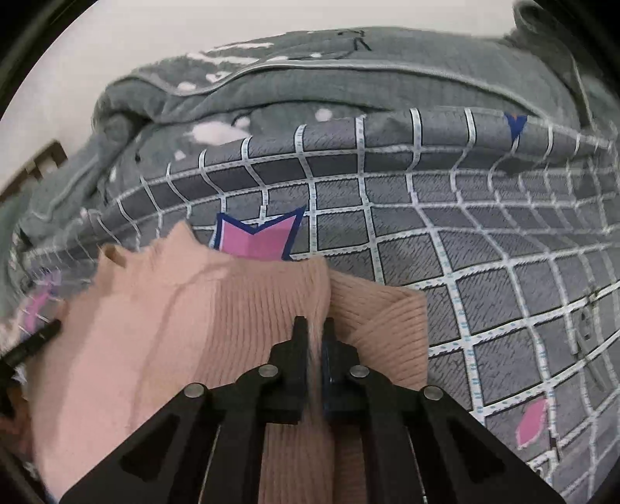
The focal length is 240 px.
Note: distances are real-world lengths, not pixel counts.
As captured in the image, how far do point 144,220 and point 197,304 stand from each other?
0.162 meters

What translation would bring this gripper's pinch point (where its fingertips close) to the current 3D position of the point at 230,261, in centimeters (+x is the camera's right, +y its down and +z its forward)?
(-5.9, -3.9, 2.9)

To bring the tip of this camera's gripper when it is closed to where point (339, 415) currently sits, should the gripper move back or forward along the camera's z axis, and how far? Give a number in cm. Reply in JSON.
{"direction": "back", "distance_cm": 6.3}

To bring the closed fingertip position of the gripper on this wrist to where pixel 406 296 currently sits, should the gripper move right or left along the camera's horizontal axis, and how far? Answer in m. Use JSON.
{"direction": "right", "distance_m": 0.046}

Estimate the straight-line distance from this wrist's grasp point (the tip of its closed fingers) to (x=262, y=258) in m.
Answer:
0.065

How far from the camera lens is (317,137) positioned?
15.2 cm

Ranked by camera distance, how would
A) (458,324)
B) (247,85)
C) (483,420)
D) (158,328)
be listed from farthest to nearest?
1. (247,85)
2. (158,328)
3. (458,324)
4. (483,420)

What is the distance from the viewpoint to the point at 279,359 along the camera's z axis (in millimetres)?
88

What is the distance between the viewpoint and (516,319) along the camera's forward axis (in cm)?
9.4

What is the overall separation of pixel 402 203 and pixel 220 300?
0.481 ft

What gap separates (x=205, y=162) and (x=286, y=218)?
0.085 metres

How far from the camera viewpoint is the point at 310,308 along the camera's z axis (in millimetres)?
119

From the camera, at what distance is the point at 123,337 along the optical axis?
0.136m

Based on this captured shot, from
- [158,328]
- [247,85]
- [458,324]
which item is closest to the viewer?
[458,324]

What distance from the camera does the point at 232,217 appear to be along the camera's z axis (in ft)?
0.647

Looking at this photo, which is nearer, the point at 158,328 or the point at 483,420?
the point at 483,420

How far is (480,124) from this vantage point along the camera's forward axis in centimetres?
12.0

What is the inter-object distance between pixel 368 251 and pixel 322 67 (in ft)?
0.542

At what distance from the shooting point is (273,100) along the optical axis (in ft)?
0.581

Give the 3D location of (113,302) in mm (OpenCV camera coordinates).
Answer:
(-180, 34, 156)

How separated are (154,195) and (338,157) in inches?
7.27

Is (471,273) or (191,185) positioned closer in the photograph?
(471,273)

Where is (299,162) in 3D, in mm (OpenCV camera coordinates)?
(-12, -77, 169)

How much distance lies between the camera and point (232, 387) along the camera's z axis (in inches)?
2.79

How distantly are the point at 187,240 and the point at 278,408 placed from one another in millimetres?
158

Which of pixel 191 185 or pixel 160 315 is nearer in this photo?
pixel 160 315

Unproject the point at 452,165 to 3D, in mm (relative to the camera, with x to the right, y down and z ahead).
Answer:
(114, -81, 162)
